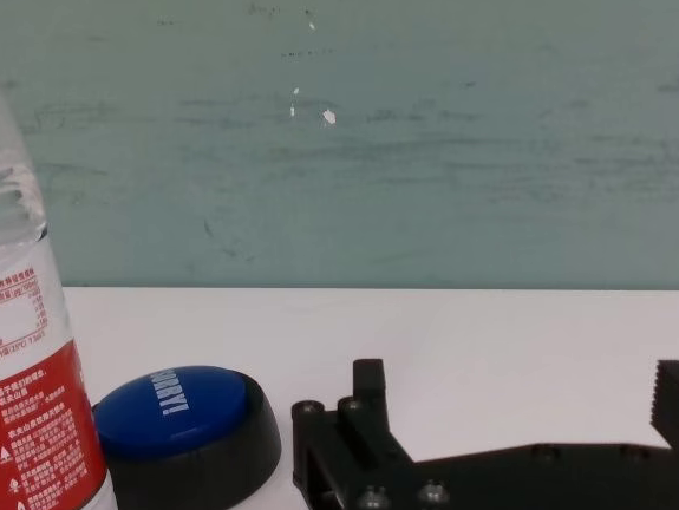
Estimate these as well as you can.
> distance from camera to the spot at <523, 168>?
0.461 meters.
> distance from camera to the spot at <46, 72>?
0.535 meters.
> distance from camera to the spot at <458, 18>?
0.442 meters.
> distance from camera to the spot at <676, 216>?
0.447 meters.
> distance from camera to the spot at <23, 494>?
0.218 meters.
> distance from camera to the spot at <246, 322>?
0.478 meters.
